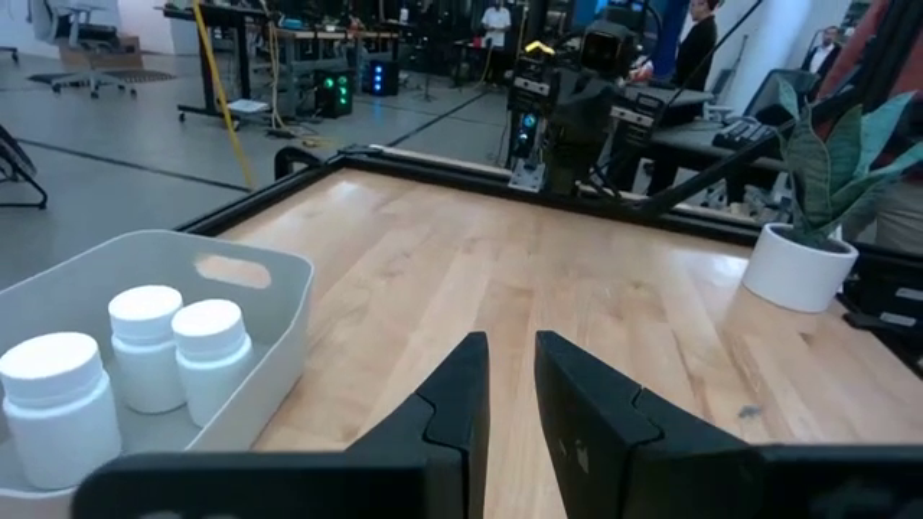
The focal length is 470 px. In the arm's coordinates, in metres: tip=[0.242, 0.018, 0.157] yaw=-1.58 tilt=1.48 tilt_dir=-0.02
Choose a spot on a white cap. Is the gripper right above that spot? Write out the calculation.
White cap: pixel (52, 365)
Going straight down, the gripper lands: below the image
Error right in the image ≈ -0.191 m
Error up in the image ≈ 0.084 m
Image right, in the arm's axes = (cos(yaw), sin(yaw)) = (cos(-1.58), sin(-1.58)) = (-0.009, -1.000)
Image up, in the arm's axes = (-sin(yaw), cos(yaw)) = (1.000, -0.009)
Move = error right * image right + error up * image up = -0.191 * (-0.009, -1.000) + 0.084 * (1.000, -0.009) = (0.086, 0.190) m
Target = tip + move = (0.242, 0.018) + (0.086, 0.190) = (0.328, 0.208) m
Distance to move = sqrt(0.086^2 + 0.190^2) = 0.209 m
Lined up (within 0.02 m)? 0.209 >= 0.02, so no
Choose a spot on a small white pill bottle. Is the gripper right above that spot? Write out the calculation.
Small white pill bottle: pixel (59, 402)
Going straight down, the gripper lands: below the image
Error right in the image ≈ -0.186 m
Error up in the image ≈ 0.077 m
Image right, in the arm's axes = (cos(yaw), sin(yaw)) = (cos(-1.58), sin(-1.58)) = (-0.009, -1.000)
Image up, in the arm's axes = (-sin(yaw), cos(yaw)) = (1.000, -0.009)
Move = error right * image right + error up * image up = -0.186 * (-0.009, -1.000) + 0.077 * (1.000, -0.009) = (0.079, 0.185) m
Target = tip + move = (0.242, 0.018) + (0.079, 0.185) = (0.321, 0.203) m
Distance to move = sqrt(0.079^2 + 0.185^2) = 0.201 m
Lined up (within 0.02 m)? 0.201 >= 0.02, so no
